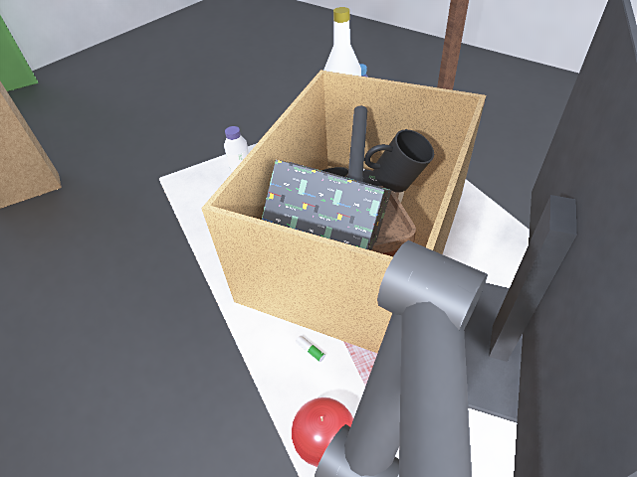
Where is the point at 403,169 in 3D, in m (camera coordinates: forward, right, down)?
(0.723, 0.140, -0.114)

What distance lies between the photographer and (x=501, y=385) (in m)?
0.613

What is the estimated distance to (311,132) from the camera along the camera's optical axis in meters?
0.836

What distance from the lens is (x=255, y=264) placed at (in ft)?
2.059

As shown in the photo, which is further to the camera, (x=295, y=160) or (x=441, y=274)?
(x=295, y=160)

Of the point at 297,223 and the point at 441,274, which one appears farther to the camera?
the point at 297,223

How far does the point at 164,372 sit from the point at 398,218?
1229 millimetres

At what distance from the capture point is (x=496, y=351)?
24.68 inches

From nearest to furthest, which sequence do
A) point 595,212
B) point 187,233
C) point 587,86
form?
point 595,212
point 587,86
point 187,233

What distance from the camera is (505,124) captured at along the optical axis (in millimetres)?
2531

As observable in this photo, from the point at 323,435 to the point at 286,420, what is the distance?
0.103 meters

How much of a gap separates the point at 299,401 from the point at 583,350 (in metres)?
0.389

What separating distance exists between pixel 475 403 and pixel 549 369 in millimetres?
194

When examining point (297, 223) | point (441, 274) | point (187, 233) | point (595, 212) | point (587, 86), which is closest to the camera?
point (441, 274)

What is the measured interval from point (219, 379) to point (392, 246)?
44.17 inches

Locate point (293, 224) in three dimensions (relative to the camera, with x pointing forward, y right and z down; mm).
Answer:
(666, -39, -22)

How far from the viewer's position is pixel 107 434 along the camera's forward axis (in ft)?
4.802

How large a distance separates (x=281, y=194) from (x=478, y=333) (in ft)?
1.207

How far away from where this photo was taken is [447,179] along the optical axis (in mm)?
870

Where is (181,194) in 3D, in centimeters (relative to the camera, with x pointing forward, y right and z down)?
(94.5, -29.5, -9.5)

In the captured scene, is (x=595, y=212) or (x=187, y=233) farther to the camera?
(x=187, y=233)

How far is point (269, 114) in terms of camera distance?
108.14 inches

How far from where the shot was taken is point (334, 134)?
90.5cm
